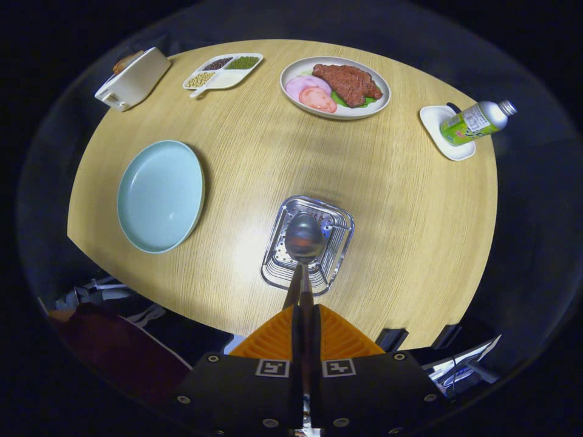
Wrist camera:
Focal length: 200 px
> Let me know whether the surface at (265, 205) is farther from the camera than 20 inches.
no
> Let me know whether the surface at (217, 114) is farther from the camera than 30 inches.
no
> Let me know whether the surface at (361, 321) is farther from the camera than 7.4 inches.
yes
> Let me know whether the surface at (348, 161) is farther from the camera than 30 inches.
no
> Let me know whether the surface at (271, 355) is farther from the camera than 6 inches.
no
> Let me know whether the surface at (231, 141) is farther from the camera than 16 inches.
no
